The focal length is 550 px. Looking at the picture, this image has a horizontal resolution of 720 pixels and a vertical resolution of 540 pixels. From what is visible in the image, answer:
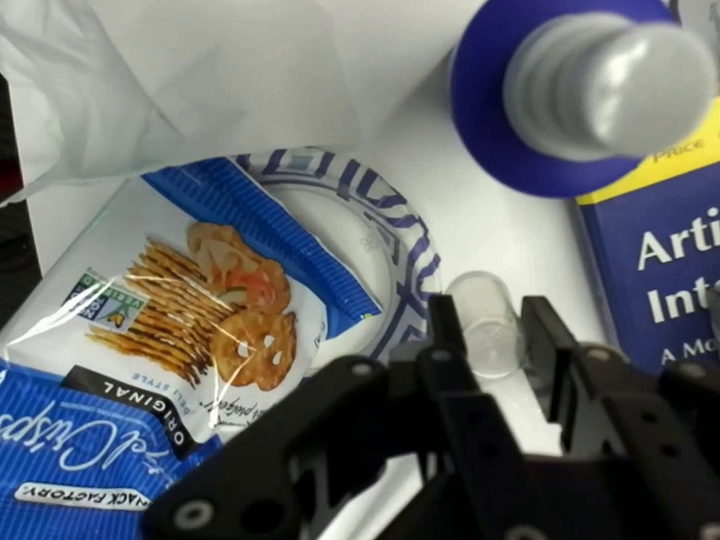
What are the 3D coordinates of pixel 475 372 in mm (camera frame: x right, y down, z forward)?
(34, 30, 160)

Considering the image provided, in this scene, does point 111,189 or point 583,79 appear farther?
point 111,189

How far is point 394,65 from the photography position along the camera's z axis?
0.811 ft

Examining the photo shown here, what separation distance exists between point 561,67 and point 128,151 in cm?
19.1

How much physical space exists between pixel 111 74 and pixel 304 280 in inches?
4.69

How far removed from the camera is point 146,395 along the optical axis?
0.24 meters

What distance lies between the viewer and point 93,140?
249mm

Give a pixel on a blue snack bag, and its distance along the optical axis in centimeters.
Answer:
[187,323], 23.3 centimeters

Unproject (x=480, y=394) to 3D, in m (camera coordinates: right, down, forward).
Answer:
(0.023, 0.024, 0.104)

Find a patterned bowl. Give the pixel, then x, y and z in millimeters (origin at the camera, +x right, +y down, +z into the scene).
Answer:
(420, 247), at (26, -10, 239)

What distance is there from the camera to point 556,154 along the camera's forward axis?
10.4 centimetres

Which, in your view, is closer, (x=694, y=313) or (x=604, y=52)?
(x=604, y=52)

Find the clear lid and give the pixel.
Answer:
[482, 304]

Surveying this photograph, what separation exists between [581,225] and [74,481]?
9.49 inches

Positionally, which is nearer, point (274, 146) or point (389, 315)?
point (274, 146)

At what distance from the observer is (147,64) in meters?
0.20

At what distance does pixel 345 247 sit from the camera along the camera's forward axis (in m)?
0.28

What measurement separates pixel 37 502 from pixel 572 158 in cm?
24.4

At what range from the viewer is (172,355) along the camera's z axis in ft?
0.78

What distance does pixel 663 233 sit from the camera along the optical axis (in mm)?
219
